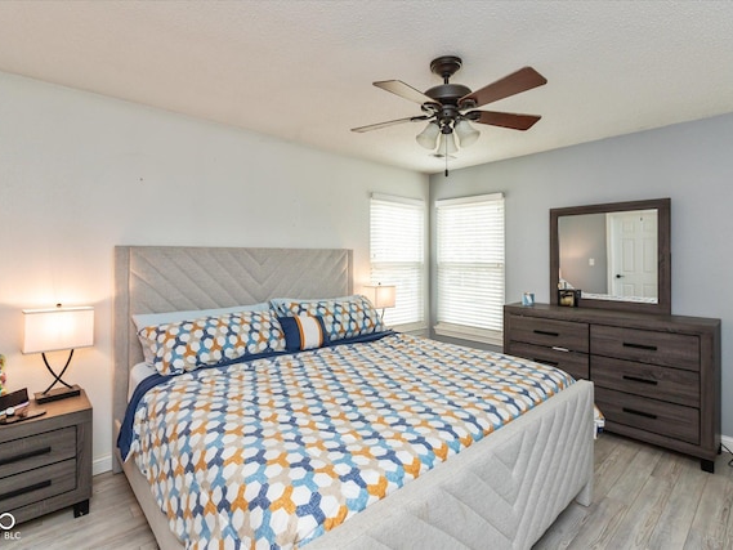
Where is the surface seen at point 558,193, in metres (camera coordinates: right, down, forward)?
(1.85, -0.78, 3.74)

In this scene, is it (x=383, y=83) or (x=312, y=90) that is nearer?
(x=383, y=83)

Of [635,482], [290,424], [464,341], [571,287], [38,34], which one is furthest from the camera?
[464,341]

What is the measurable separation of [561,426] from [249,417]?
1.47 m

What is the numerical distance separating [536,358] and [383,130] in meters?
2.36

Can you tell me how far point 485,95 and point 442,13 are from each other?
39 cm

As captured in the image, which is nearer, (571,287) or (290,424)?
(290,424)

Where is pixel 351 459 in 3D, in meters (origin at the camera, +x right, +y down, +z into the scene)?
(-0.05, 0.59, 1.26)

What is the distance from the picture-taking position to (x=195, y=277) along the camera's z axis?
291cm

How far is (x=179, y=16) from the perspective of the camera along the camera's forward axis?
1736mm

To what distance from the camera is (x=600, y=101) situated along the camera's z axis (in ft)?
8.51

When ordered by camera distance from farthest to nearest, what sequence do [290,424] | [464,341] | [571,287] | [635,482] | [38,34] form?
[464,341]
[571,287]
[635,482]
[38,34]
[290,424]

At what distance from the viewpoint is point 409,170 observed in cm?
460

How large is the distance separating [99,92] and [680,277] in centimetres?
436

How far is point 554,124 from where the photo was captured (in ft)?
9.93

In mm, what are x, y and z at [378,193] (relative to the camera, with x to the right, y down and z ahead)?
(129, -882, 4252)

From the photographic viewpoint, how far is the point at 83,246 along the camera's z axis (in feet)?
8.33

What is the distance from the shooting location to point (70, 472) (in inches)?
83.6

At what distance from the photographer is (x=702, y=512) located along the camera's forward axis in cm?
214

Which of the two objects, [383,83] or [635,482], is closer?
[383,83]

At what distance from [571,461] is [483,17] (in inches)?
86.0

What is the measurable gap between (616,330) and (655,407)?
58cm

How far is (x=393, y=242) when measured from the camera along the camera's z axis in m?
4.50
